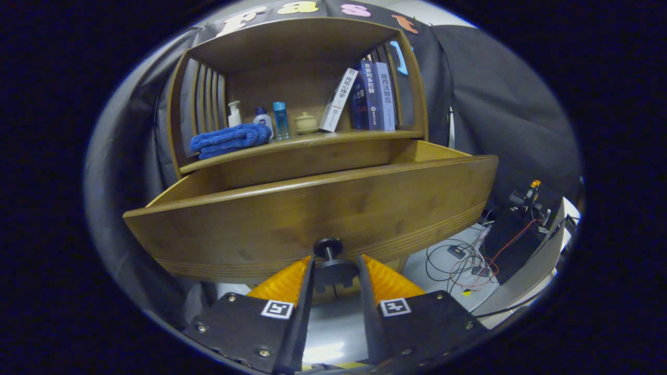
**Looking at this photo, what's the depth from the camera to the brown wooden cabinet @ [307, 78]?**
It's about 488 mm away.

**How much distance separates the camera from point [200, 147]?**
Somewhere near 268 mm.

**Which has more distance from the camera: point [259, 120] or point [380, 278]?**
Point [259, 120], I'd say.

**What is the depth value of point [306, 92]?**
Point [306, 92] sits about 515 mm away.

